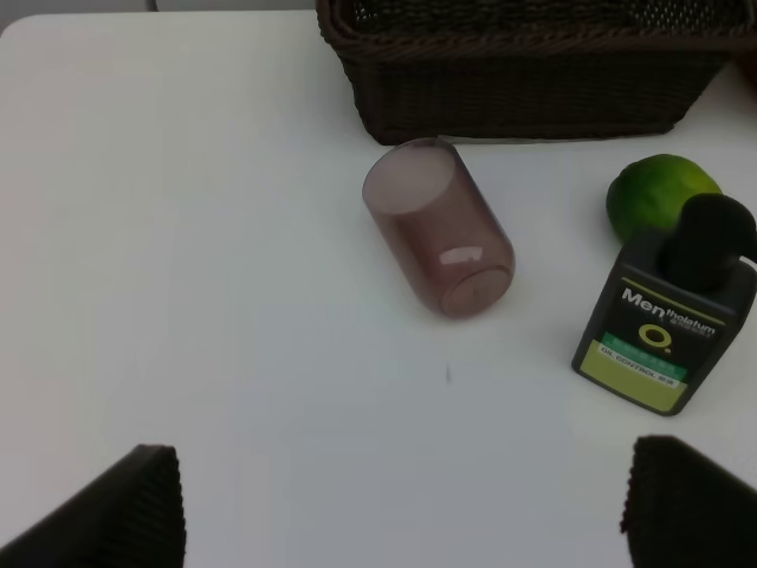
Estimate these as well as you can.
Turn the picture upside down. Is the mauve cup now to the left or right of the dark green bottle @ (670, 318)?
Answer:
right
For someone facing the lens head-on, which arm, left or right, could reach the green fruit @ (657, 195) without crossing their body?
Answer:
left
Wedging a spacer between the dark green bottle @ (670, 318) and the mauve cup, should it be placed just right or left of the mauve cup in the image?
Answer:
right
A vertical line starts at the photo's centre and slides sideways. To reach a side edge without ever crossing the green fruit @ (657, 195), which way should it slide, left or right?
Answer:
left
